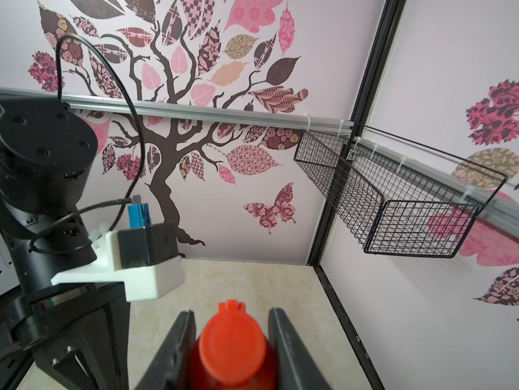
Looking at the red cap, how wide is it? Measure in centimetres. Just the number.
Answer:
2.2
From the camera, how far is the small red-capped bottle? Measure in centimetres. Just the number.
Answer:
7.2
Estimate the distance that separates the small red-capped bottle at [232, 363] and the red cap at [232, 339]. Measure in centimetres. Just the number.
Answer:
0.7
